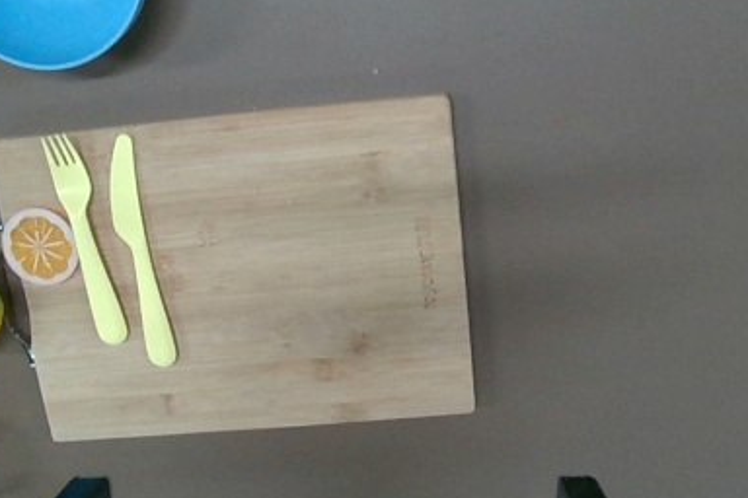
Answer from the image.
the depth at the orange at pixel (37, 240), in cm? That's 54.4 cm.
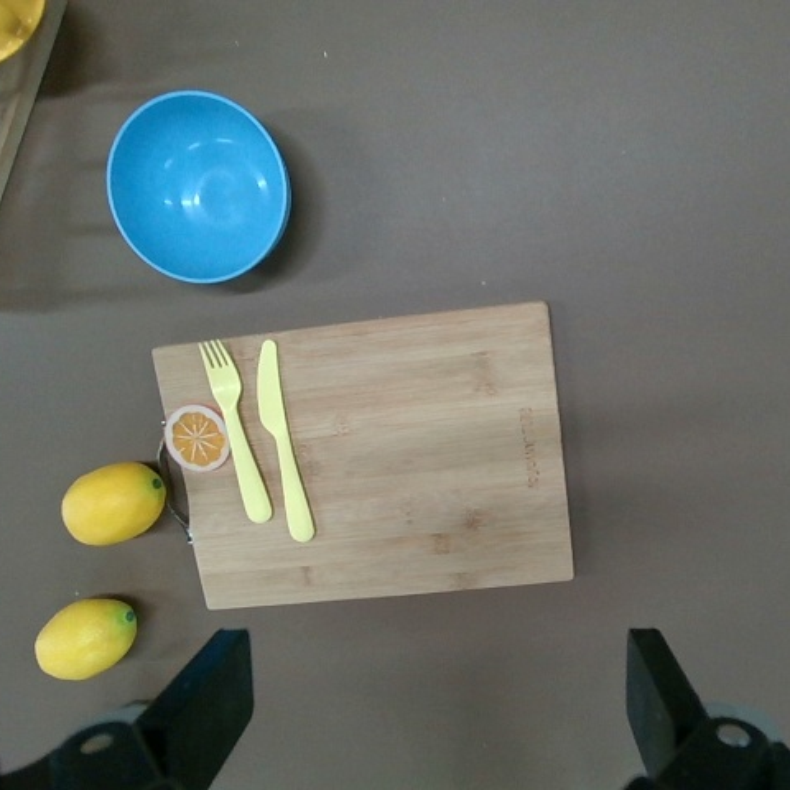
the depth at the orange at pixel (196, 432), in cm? That's 53.6 cm.
